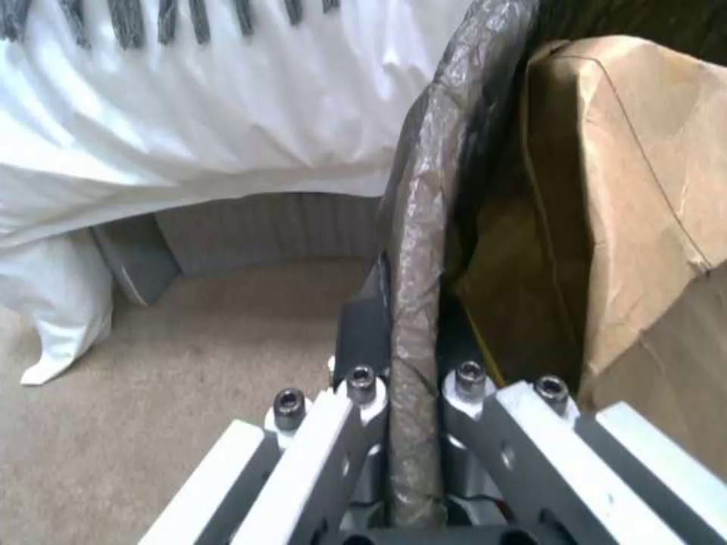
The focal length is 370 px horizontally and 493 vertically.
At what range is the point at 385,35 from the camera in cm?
36.8

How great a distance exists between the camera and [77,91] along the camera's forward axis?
0.444m

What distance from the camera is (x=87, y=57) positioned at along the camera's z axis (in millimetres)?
425

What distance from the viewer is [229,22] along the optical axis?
38.9 cm

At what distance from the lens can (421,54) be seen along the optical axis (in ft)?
1.200

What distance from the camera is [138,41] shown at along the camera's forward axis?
408 mm

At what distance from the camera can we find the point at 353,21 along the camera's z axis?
370 mm

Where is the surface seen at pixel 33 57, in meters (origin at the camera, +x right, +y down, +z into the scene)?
(-0.381, -0.192, 0.431)

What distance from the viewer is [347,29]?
37.4 centimetres

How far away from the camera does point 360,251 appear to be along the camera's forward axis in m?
0.738
